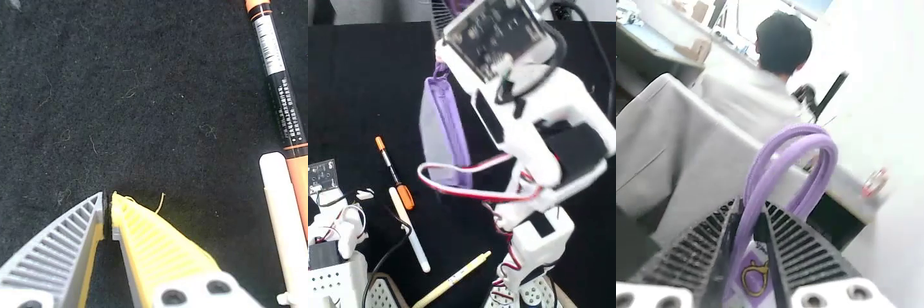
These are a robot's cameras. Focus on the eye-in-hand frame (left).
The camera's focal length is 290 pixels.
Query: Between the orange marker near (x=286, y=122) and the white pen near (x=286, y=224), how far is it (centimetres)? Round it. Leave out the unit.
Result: 5
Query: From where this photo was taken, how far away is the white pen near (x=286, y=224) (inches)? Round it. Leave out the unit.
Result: 5
